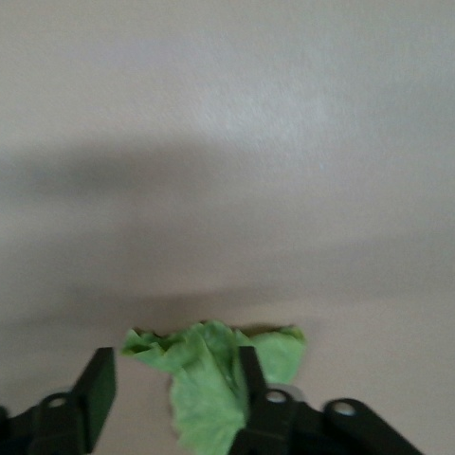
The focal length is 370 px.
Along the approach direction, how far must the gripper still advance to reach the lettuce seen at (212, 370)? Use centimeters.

Roughly 5.1 cm

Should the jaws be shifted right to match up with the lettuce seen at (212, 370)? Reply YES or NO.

YES

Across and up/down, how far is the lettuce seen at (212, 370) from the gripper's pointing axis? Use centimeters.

1.9 cm right / 3.0 cm down

